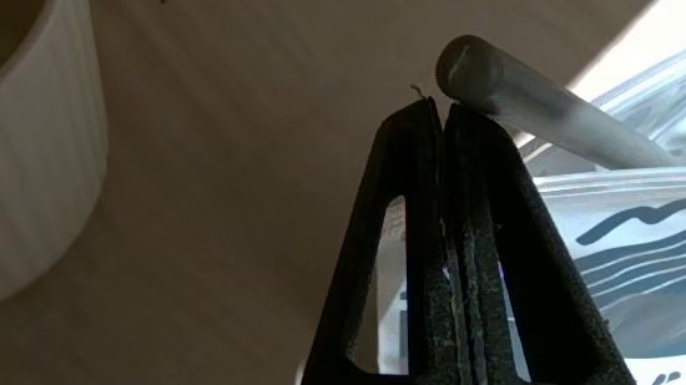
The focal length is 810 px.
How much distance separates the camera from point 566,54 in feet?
0.877

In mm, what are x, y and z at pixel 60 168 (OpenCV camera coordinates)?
(-60, -5, 175)

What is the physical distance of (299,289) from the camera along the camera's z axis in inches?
8.61

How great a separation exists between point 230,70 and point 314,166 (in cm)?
4.0

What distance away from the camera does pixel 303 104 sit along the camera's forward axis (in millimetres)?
242

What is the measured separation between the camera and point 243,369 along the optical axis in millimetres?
209

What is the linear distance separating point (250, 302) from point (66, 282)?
0.154 ft

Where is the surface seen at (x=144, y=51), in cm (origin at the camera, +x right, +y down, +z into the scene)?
(-5.9, -4.2, 24.0)

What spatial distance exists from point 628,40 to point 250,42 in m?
0.130

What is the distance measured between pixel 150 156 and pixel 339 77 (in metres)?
0.062

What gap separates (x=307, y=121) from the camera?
0.787 ft

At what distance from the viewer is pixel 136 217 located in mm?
220

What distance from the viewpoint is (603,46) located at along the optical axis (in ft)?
0.890

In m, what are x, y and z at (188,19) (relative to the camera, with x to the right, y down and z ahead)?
(-0.047, -0.053, 0.247)

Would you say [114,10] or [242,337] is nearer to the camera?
[242,337]

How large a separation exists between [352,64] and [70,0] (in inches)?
4.70

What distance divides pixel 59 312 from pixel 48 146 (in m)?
0.062

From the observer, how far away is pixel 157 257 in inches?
8.53

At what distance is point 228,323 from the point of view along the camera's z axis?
0.698ft
